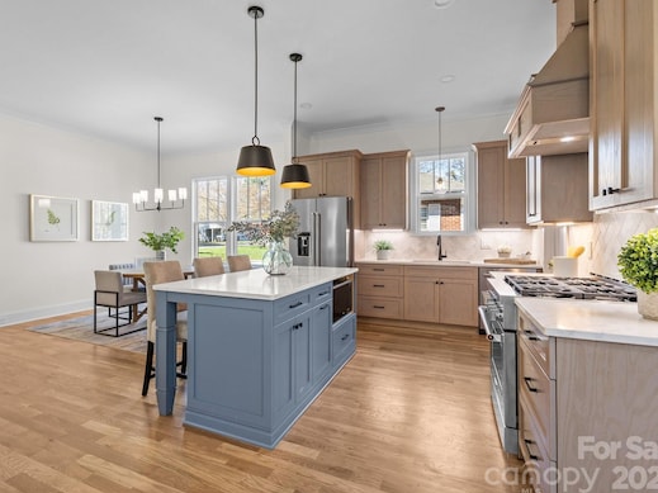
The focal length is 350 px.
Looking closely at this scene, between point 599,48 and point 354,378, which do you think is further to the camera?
point 354,378

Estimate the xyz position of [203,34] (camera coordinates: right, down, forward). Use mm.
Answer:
(-1109, -1857, 2926)

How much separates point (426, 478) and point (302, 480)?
638mm

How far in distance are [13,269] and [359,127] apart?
5524 mm

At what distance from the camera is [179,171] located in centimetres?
694

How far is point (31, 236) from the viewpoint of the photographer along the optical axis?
189 inches

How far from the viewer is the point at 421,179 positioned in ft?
17.5

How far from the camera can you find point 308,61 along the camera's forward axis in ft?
11.4

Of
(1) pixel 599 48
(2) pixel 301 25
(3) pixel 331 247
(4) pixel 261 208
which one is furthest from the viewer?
(4) pixel 261 208

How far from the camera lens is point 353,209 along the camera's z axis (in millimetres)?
5028

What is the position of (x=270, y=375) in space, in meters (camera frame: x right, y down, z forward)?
(-0.35, 0.75, 2.00)

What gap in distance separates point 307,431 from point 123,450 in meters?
1.08

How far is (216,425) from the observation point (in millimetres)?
2147

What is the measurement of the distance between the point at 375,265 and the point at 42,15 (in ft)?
14.2

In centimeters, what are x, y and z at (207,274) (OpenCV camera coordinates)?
(-115, 26, 316)

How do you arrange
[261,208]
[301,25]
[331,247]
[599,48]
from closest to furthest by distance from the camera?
[599,48]
[301,25]
[331,247]
[261,208]

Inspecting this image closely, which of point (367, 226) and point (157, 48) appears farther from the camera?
point (367, 226)

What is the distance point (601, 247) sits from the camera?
8.81ft

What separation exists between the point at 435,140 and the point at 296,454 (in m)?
4.62

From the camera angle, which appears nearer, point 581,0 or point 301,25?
point 581,0

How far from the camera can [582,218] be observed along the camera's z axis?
2624 millimetres

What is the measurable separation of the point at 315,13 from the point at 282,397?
9.35 feet

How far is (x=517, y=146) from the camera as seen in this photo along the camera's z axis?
2.42 meters
